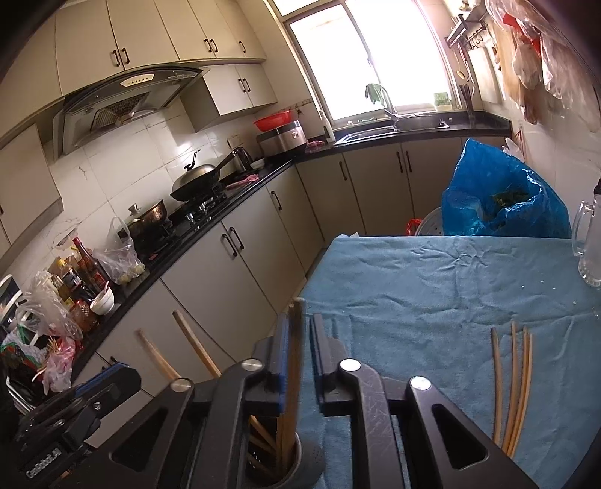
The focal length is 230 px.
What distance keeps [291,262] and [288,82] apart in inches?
60.64

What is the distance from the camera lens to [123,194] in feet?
3.35

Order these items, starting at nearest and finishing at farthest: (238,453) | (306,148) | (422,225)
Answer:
(238,453) < (422,225) < (306,148)

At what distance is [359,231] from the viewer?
163.5 cm

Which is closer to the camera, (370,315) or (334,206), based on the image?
(370,315)

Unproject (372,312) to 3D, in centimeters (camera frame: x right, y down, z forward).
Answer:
(12.3, 8.4, 35.1)

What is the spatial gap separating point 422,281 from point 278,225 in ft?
3.57

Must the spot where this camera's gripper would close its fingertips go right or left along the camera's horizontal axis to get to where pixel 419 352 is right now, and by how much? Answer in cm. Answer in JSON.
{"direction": "right", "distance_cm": 16.5}

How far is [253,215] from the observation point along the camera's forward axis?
119.2 centimetres

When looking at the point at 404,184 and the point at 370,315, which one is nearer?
the point at 370,315

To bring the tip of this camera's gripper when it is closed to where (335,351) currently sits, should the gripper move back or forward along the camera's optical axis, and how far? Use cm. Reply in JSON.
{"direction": "back", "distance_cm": 4.2}

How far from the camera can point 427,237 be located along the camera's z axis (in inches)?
17.17

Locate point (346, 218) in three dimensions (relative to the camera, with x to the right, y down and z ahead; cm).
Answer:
(35.8, -29.6, 162.0)

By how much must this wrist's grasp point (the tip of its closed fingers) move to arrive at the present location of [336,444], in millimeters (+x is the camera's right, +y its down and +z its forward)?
(46, 181, 75)

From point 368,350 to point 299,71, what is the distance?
205.5cm

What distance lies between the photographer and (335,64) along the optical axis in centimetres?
138.2

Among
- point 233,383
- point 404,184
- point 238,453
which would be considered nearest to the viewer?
point 238,453

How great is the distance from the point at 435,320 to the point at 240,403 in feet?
1.07

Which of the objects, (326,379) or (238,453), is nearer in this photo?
(238,453)

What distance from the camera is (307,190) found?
5.256ft

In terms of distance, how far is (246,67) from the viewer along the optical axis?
1.36 metres

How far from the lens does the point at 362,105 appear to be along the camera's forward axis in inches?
61.17

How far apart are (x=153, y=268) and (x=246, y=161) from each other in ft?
3.84

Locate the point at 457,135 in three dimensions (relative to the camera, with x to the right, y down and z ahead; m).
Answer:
(0.874, -0.675, 0.885)

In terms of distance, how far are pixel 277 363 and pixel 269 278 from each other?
124.2cm

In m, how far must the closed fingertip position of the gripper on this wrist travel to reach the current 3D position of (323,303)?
0.28

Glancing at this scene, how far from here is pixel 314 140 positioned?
1.75 metres
